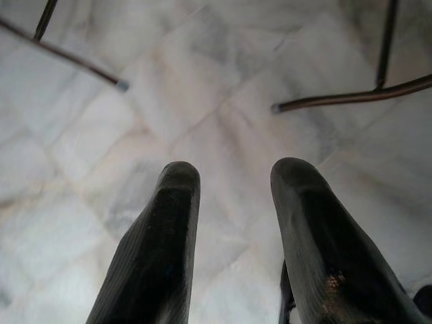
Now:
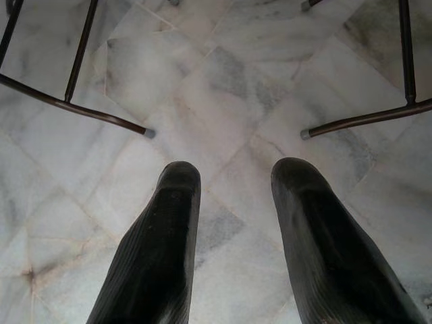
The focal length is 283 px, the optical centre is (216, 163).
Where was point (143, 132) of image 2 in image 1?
[116, 84]
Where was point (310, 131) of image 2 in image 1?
[281, 105]
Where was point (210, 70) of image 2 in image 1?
[193, 30]
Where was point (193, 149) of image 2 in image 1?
[163, 108]
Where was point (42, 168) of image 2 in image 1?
[11, 106]
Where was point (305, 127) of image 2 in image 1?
[277, 101]
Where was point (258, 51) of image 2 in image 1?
[246, 17]
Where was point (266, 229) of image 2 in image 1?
[220, 196]
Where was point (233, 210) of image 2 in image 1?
hidden
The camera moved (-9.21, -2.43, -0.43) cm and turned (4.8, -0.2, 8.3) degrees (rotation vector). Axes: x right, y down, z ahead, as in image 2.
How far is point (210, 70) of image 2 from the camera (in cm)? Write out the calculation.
Same point in image 1: (193, 30)
Lens distortion: small
With the camera's turn undone = (193, 30) rotated by (-4.8, 0.2, -8.3) degrees = (178, 62)
Disparity in x = 178 - 210 = -32 px
Pixels from centre = 178 - 216 = -38 px
Depth = (focal length · move right - pixels from centre · move ahead) / disparity = (283 · (-9.21) - (-38) · (-0.43)) / (-32) = (-2606.43 - 16.34) / (-32) = -2622.77 / (-32) = 82.0 cm
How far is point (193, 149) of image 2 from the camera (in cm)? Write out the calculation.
Same point in image 1: (163, 108)
Lens distortion: small
With the camera's turn undone = (163, 108) rotated by (-4.8, 0.2, -8.3) degrees = (159, 140)
Disparity in x = 159 - 193 = -34 px
Pixels from centre = 159 - 216 = -57 px
Depth = (focal length · move right - pixels from centre · move ahead) / disparity = (283 · (-9.21) - (-57) · (-0.43)) / (-34) = (-2606.43 - 24.51) / (-34) = -2630.94 / (-34) = 77.4 cm
